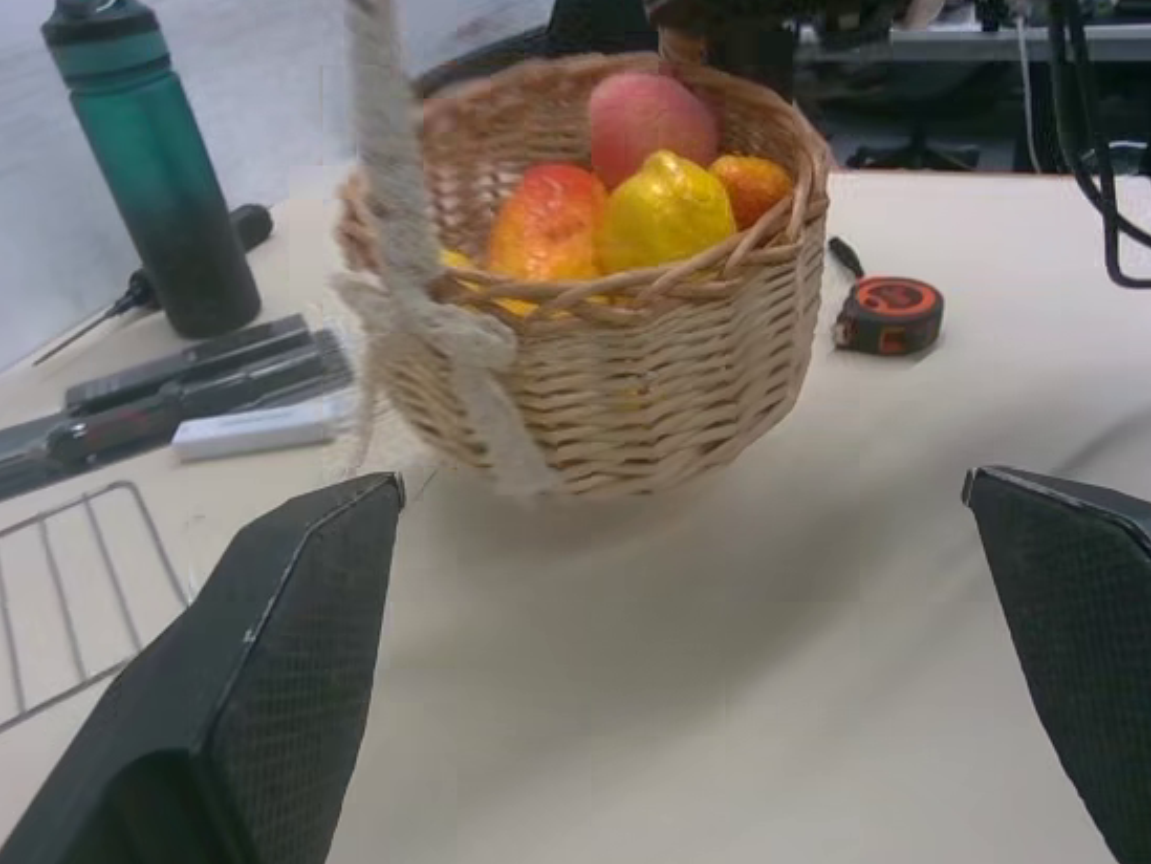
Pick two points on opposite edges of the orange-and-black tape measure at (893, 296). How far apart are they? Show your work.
True size ~ 5.5 cm
Endpoints: (848, 296), (942, 296)
Size in the image = 942 - 848 = 94 px
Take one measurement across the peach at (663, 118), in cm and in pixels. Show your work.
True size ~ 5.3 cm
Endpoints: (590, 137), (708, 108)
Size in the image = sqrt((708 - 590)**2 + (137 - 108)**2) = 122 px
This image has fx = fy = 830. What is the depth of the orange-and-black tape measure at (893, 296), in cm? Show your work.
Distance = focal length * true size / size in the image = 830 * 5.5 / 94 = 48.6 cm
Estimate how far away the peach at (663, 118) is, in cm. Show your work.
Distance = focal length * true size / size in the image = 830 * 5.3 / 122 = 36.1 cm
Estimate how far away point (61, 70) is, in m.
0.492
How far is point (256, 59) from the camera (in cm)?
73.8
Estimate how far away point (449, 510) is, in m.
0.410
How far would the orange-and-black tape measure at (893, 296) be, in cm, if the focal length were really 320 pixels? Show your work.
Distance = focal length * true size / size in the image = 320 * 5.5 / 94 = 18.7 cm
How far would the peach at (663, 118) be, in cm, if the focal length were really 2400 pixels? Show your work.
Distance = focal length * true size / size in the image = 2400 * 5.3 / 122 = 104.3 cm
